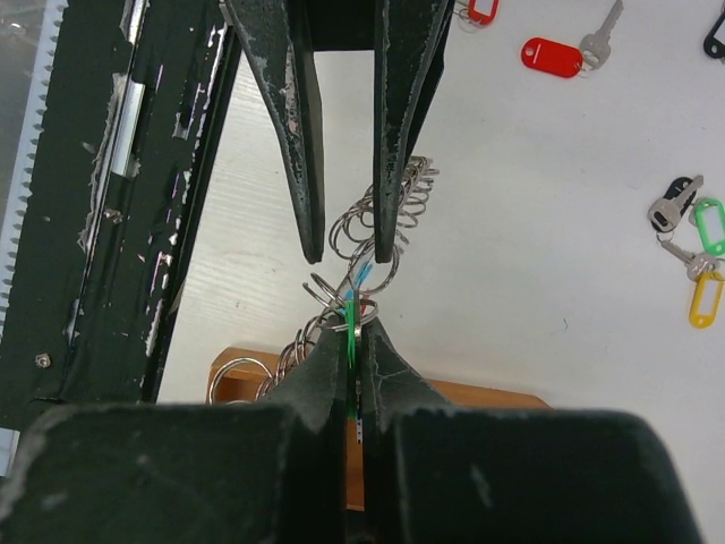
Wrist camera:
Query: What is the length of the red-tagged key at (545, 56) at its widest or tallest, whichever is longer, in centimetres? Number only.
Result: 5
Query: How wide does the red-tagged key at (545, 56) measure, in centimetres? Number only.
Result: 2
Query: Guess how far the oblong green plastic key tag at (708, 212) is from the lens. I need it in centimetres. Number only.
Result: 36
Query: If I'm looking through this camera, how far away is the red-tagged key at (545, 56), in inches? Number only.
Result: 13
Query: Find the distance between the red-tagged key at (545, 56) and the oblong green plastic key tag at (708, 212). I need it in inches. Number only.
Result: 7
